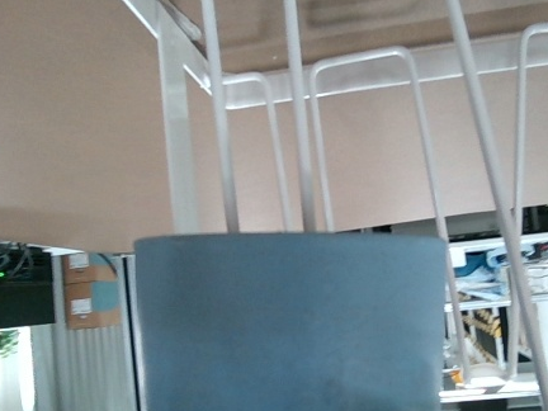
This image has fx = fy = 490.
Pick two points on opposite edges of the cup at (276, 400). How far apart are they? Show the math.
True span: about 6.2 cm
Opposite edges: (145, 400), (439, 400)
Span in the image = 439 - 145 = 294 px
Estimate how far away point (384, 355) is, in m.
0.091
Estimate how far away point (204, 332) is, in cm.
8.8
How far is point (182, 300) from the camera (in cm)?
9.0
